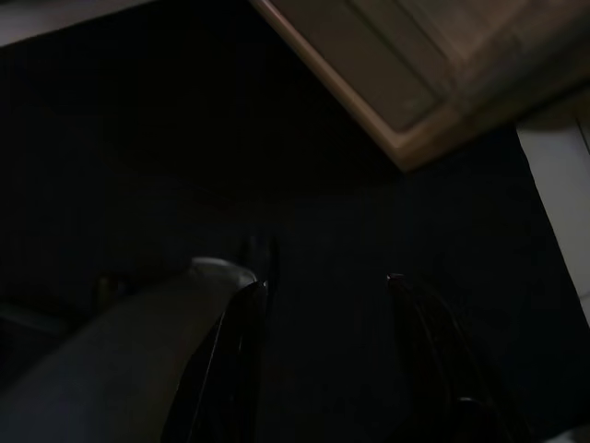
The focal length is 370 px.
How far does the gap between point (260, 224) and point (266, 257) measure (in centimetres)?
5.3

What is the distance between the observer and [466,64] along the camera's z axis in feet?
0.942

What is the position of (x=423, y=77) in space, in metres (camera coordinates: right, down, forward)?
(0.117, -0.131, 0.342)

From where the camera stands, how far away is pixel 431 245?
1.943 ft

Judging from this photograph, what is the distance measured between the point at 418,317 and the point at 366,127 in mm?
461

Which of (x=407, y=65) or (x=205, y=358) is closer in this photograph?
(x=205, y=358)

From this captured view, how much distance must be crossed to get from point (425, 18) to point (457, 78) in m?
0.055

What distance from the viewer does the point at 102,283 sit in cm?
55.0

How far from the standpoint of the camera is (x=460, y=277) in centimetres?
59.3

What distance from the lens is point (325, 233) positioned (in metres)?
0.586

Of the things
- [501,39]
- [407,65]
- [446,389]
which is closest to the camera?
[446,389]

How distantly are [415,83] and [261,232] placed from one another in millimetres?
317

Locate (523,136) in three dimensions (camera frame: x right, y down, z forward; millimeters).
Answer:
(380, -141, 622)

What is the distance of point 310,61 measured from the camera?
1.670 feet

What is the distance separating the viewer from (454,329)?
0.078 metres

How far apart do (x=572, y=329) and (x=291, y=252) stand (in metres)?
0.468

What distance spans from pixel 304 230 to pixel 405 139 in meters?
0.208

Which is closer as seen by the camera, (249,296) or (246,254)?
(249,296)

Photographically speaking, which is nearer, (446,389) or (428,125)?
(446,389)

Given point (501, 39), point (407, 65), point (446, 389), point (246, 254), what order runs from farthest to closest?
point (246, 254) → point (407, 65) → point (501, 39) → point (446, 389)

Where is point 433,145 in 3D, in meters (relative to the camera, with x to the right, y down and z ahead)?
(0.155, -0.084, 0.420)

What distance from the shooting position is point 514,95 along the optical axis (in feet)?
0.881

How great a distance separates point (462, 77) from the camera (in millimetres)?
292
